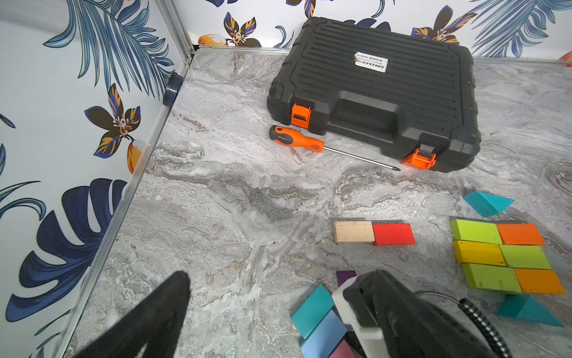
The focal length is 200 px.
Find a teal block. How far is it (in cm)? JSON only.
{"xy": [312, 311], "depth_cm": 27.5}
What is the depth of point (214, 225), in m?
0.341
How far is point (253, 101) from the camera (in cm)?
46.9
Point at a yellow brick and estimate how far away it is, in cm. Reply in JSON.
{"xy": [471, 252], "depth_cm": 30.1}
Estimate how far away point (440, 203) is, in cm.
35.0
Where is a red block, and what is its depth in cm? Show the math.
Pixel: (392, 234)
Edges: (374, 235), (412, 233)
Apparent size = sqrt((412 - 374)^2 + (235 - 233)^2) = 38 px
True size: about 6.0 cm
Depth = focal length * true size / apparent size = 200 * 6.0 / 38 = 31.6 cm
